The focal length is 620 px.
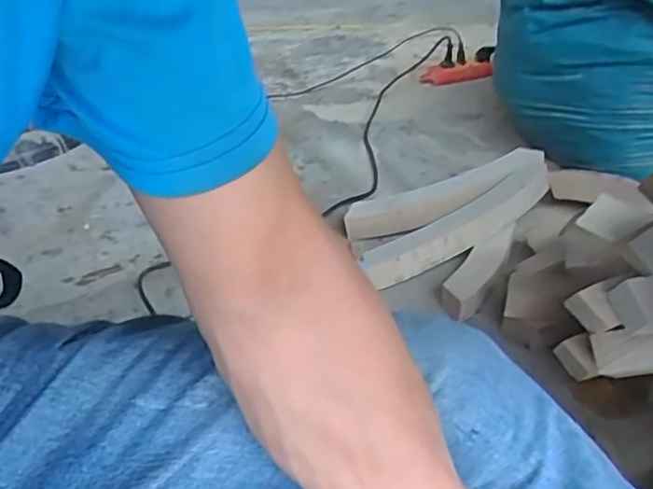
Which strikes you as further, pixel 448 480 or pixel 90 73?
pixel 448 480

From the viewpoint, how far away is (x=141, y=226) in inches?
39.08

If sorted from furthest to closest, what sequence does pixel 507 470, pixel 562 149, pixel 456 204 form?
pixel 562 149 → pixel 456 204 → pixel 507 470

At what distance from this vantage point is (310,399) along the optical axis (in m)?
0.298

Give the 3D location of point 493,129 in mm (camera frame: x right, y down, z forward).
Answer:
(344, -238, 1285)

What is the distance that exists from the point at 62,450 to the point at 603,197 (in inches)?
20.51

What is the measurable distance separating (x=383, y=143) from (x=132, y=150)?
1046 millimetres

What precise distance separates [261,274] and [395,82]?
3.969 feet

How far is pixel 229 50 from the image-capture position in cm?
24.6

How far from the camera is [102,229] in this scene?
0.995 metres

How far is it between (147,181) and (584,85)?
922 millimetres

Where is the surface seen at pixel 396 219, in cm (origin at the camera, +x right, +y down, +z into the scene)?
(11.1, -3.9, 97.7)

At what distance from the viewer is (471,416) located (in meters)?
0.370

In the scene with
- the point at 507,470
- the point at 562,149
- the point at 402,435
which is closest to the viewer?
the point at 402,435

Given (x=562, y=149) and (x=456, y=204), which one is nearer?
(x=456, y=204)

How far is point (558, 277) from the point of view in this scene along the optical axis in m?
0.739

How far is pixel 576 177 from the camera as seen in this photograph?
1.011m

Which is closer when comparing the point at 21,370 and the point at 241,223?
the point at 241,223

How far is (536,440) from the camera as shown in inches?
14.94

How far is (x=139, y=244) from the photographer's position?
3.171 ft

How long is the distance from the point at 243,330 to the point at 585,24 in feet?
3.155

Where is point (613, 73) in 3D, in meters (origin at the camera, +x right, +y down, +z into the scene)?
(0.449, -0.268, 0.974)

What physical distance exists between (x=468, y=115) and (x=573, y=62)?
0.365 metres
